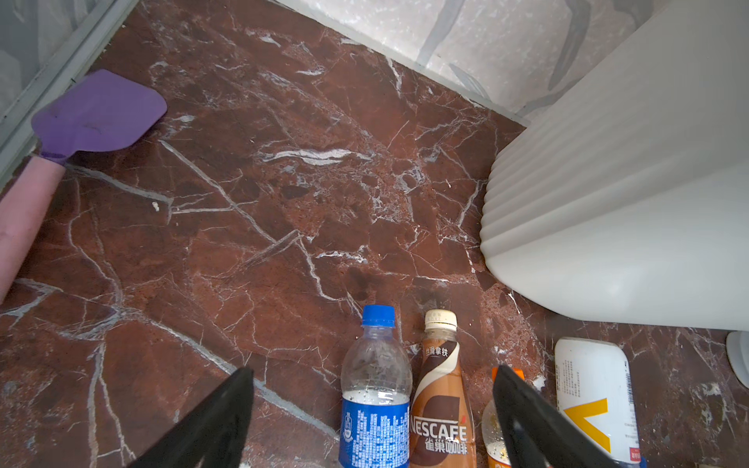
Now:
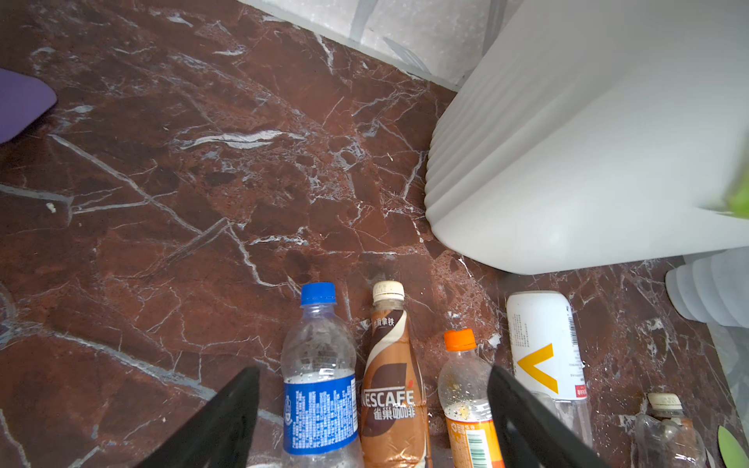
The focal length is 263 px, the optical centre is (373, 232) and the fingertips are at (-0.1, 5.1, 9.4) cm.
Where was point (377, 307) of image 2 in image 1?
[430, 335]
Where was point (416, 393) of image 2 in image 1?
[469, 430]
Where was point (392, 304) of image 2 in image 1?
[445, 334]
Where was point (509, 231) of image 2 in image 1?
[566, 276]
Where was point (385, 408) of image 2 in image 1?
[438, 440]
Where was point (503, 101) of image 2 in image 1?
[585, 152]
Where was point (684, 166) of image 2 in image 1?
out of view
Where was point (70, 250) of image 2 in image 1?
[167, 246]
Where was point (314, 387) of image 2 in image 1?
[375, 409]
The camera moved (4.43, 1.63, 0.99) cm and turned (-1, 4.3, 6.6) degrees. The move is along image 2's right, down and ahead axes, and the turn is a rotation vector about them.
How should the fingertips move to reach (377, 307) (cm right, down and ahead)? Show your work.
Same point in image 1: (430, 335)
Lens distortion: small
Without the rotation = (430, 335) rotated by (1, -4.3, -6.6) degrees = (420, 322)
Parallax in x = 420 − 377 = 43 px
Pixels from centre = 420 − 373 = 47 px
Depth = (focal length × move right − pixels from centre × move ahead) ÷ parallax = (263 × 4.43 − 47 × 0.99) ÷ 43 = (1165.09 − 46.53) ÷ 43 = 1118.56 ÷ 43 = 26.0 cm
Right of the camera ≈ 0.5 cm
Down from the camera ≈ 6.9 cm
From the fingertips = (right, down, depth) − fingertips = (0.5, 6.9, 26.0) − (-0.1, 5.1, 9.4) = (0.6, 1.8, 16.6) cm
Would the fingertips close on that exact spot? no
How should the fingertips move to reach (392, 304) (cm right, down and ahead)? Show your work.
Same point in image 1: (445, 334)
Lens distortion: small
Without the rotation = (445, 334) rotated by (1, -4.3, -6.6) degrees = (434, 319)
Parallax in x = 434 − 392 = 42 px
Pixels from centre = 434 − 373 = 61 px
Depth = (focal length × move right − pixels from centre × move ahead) ÷ parallax = (263 × 4.43 − 61 × 0.99) ÷ 42 = (1165.09 − 60.39) ÷ 42 = 1104.7 ÷ 42 = 26.3 cm
Right of the camera ≈ 1.9 cm
Down from the camera ≈ 6.7 cm
From the fingertips = (right, down, depth) − fingertips = (1.9, 6.7, 26.3) − (-0.1, 5.1, 9.4) = (2.0, 1.6, 16.9) cm
Would the fingertips close on that exact spot? no
